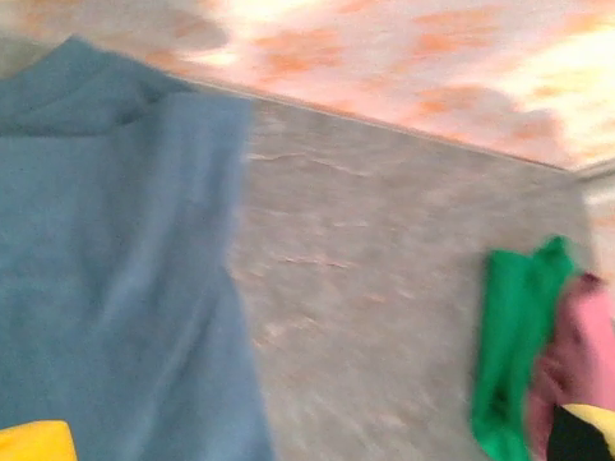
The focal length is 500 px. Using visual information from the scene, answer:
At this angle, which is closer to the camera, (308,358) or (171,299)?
(171,299)

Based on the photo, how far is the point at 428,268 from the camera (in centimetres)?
39.9

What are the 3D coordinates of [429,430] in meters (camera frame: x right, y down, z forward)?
(0.089, 0.146, 0.361)

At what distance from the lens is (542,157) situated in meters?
0.55

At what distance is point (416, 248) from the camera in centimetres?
39.5

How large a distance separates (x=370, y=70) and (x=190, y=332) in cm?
20.7

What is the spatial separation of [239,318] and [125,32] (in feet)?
0.55

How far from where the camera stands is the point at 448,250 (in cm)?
41.9

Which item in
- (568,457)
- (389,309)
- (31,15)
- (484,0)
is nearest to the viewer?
(568,457)

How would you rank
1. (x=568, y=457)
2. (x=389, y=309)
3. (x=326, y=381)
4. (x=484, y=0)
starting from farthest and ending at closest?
(x=389, y=309)
(x=326, y=381)
(x=484, y=0)
(x=568, y=457)

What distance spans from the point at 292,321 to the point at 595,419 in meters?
0.23

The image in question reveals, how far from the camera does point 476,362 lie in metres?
0.41

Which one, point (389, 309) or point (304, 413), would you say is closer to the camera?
point (304, 413)

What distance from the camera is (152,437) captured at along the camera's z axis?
0.24 metres

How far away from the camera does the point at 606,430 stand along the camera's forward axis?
0.249 ft

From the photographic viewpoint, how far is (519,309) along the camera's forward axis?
41.9 centimetres

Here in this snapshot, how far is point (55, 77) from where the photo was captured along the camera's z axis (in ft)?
0.82

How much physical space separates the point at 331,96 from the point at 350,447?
240 mm

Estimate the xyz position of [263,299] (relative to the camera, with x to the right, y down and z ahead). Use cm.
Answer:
(-2.6, 4.1, 29.8)

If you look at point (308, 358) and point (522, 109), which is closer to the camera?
point (308, 358)

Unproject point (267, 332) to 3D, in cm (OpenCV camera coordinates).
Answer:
(-2.4, 6.0, 29.5)

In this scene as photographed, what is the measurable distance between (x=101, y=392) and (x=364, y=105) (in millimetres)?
270

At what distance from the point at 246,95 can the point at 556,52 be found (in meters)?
0.21
